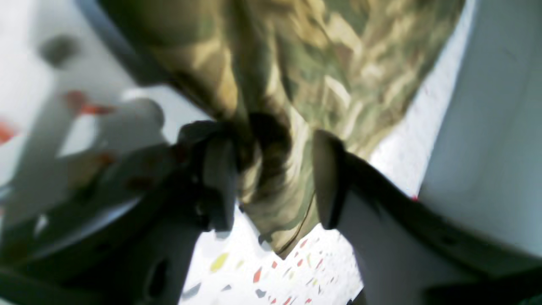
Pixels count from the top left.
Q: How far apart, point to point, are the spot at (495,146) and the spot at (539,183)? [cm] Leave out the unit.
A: 9.8
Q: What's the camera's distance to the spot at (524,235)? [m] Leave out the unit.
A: 0.478
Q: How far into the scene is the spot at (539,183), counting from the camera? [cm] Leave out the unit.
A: 42.4
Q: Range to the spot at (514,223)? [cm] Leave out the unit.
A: 48.3
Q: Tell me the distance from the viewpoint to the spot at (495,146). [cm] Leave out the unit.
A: 44.6
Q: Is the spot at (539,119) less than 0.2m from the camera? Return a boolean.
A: false
